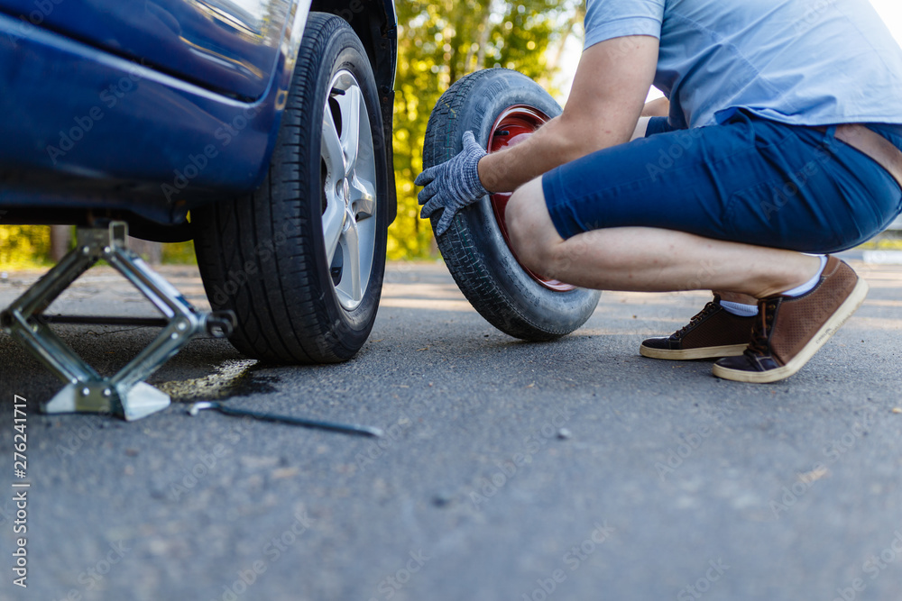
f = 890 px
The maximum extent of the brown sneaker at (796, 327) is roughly 0.28 meters.
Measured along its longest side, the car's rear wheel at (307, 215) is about 0.57 meters.
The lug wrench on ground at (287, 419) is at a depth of 1.24 meters.
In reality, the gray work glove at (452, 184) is 0.12 meters wide.
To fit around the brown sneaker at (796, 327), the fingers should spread 0.12 meters.
